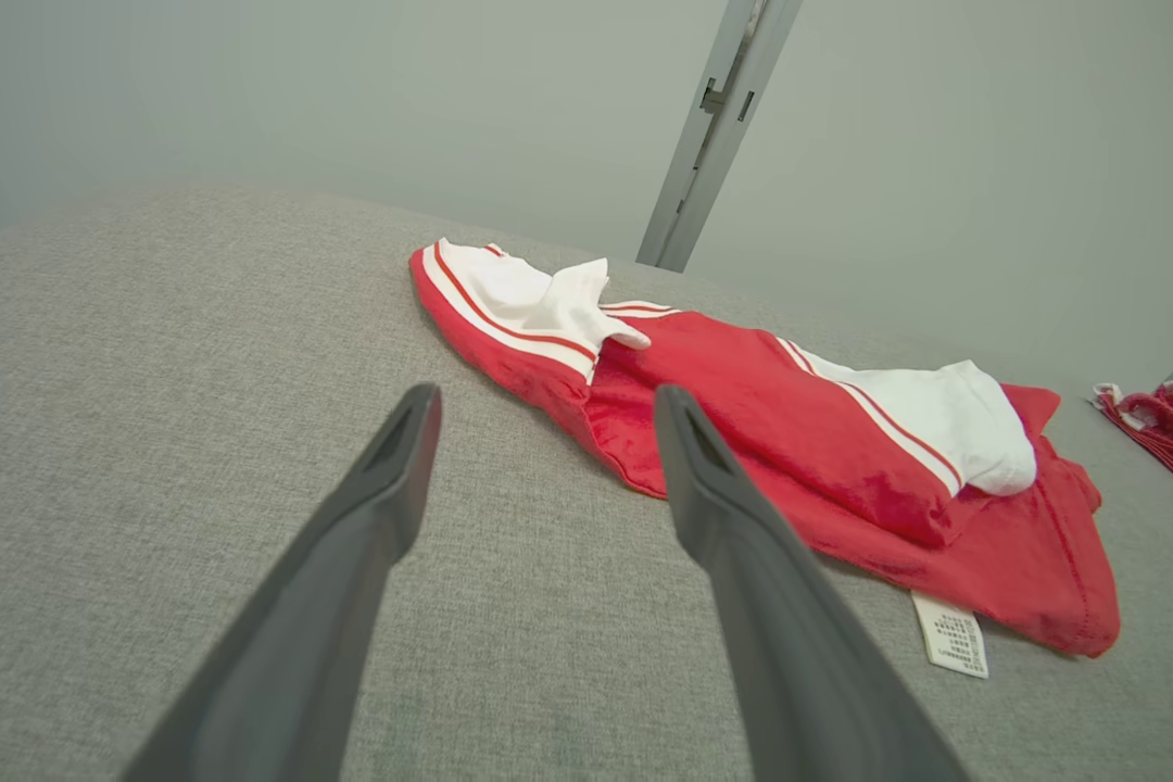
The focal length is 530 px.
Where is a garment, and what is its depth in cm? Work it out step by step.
Location: (909, 470)
Edges: (414, 278), (1098, 537)
Size in the image = √((1098 − 414)² + (537 − 278)²) = 731 px
Physical size ≈ 35.8 cm
Depth = focal length × physical size / size in the image = 530 × 35.8 / 731 = 26.0 cm
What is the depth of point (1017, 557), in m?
0.233
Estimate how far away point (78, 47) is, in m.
0.614
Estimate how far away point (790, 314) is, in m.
0.438
